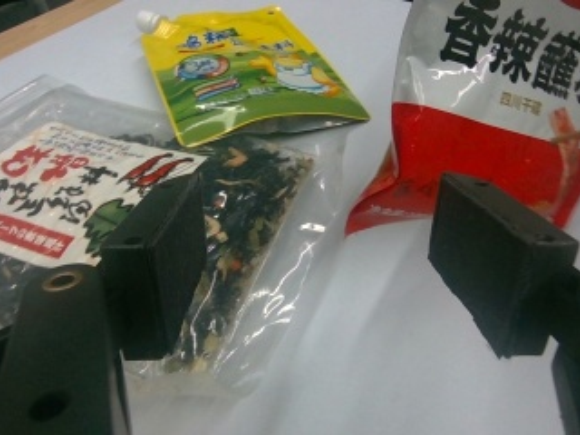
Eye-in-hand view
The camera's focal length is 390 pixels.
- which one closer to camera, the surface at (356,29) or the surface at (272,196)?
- The surface at (272,196)
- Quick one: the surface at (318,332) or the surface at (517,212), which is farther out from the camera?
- The surface at (318,332)
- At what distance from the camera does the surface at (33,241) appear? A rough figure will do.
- 20 centimeters
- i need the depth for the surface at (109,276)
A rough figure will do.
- 7 centimeters
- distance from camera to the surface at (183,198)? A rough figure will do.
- 9 centimeters
